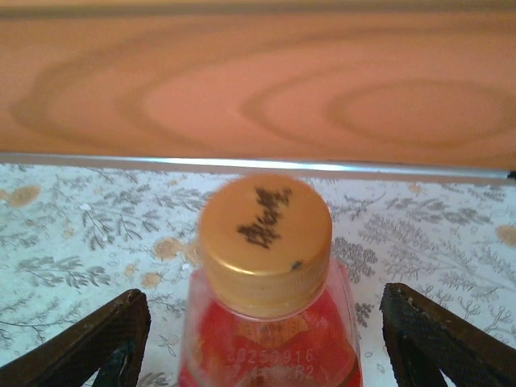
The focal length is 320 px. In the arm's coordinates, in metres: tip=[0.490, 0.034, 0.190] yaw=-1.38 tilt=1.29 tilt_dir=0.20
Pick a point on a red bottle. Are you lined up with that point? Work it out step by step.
Red bottle: at (276, 342)
Spot straight below the gripper: (265, 301)
Gap right in the image ≈ 0.003 m
Gap up in the image ≈ -0.017 m
Image right, in the arm's axes = (cos(yaw), sin(yaw)) = (cos(-1.38), sin(-1.38)) = (0.190, -0.982)
Image up, in the arm's axes = (-sin(yaw), cos(yaw)) = (0.982, 0.190)
Move = gap right × image right + gap up × image up = 0.003 × (0.190, -0.982) + (-0.017) × (0.982, 0.190) = (-0.016, -0.006) m
New position = tip + move = (0.490, 0.034) + (-0.016, -0.006) = (0.474, 0.028) m
Length of the move = √((-0.016)² + (-0.006)²) = 0.017 m
Lined up (within 0.02 m)? 0.017 < 0.02, so yes
